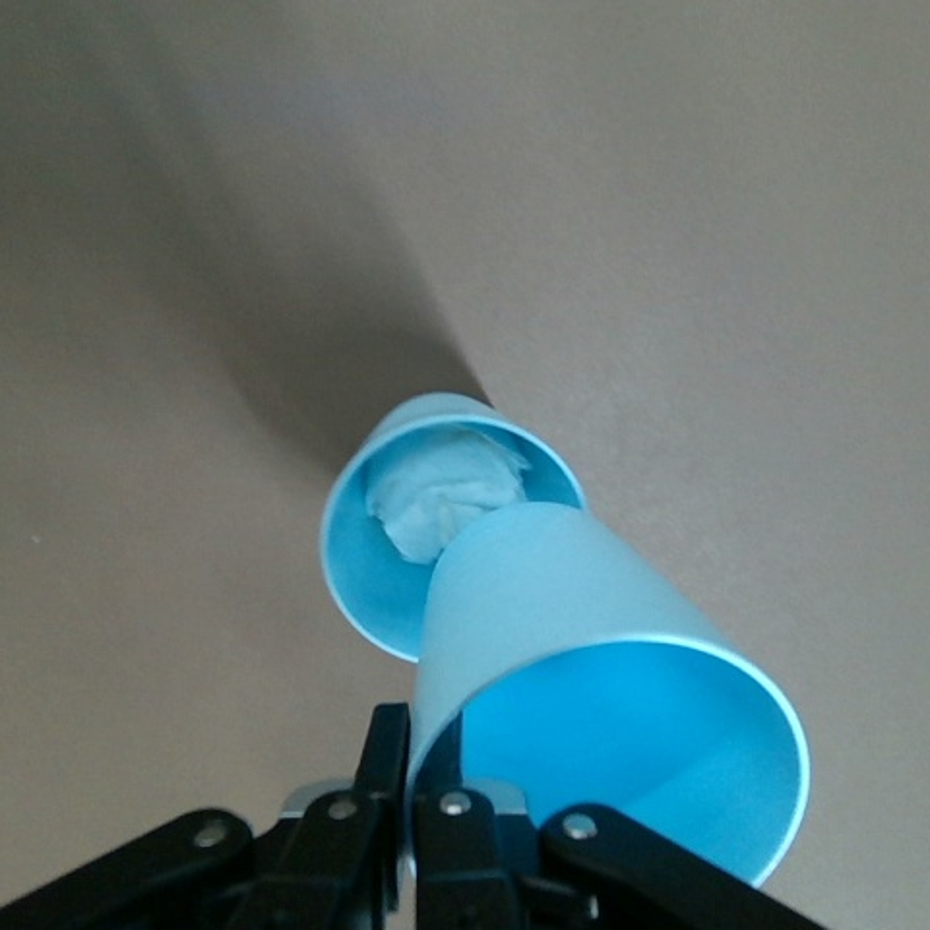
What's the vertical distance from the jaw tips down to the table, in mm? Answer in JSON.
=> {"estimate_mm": 135}
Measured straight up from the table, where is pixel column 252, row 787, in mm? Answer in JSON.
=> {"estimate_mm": 0}
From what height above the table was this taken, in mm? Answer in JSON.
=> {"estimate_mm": 273}
